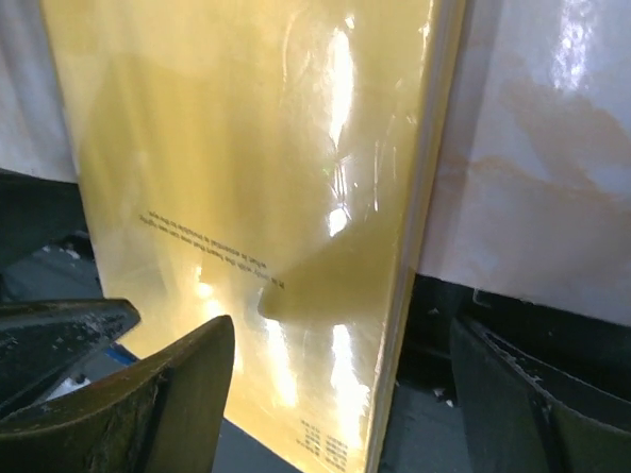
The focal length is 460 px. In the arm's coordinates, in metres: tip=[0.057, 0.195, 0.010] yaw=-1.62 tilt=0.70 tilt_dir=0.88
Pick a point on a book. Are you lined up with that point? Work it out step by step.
Book: pixel (254, 181)
Spot straight below the gripper: (342, 321)
Offset right in the image ≈ -0.022 m
Offset up in the image ≈ 0.046 m
Image right, in the arm's axes = (cos(yaw), sin(yaw)) = (cos(-1.62), sin(-1.62)) = (-0.049, -0.999)
Image up, in the arm's axes = (-sin(yaw), cos(yaw)) = (0.999, -0.049)
Move = offset right × image right + offset up × image up = -0.022 × (-0.049, -0.999) + 0.046 × (0.999, -0.049) = (0.047, 0.020) m
Goal = tip + move = (0.057, 0.195) + (0.047, 0.020) = (0.104, 0.215) m
Distance to move = √(0.047² + 0.020²) = 0.051 m
Lined up (within 0.02 m)? 0.051 ≥ 0.02, so no
